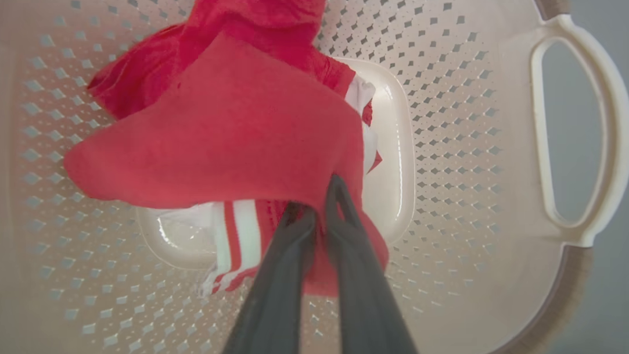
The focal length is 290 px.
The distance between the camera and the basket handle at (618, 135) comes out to 11.8 centimeters.
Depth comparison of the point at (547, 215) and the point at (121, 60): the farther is the point at (121, 60).
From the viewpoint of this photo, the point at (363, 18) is 20.4 centimeters away.
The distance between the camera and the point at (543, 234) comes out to 15.3 centimeters.
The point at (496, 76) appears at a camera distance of 17.8 centimeters.
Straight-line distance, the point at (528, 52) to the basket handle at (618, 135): 6.7 centimeters.
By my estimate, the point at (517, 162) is 17.2 centimeters from the camera.
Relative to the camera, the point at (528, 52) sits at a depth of 15.6 centimeters.
